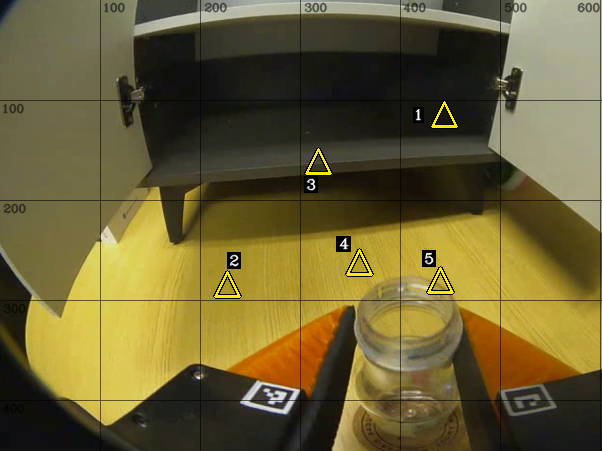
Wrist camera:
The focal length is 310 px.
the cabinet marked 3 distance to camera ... 14 inches
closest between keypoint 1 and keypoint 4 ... keypoint 4
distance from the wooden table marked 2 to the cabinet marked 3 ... 8 inches
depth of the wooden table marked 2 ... 14 inches
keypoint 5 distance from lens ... 12 inches
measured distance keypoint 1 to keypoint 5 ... 12 inches
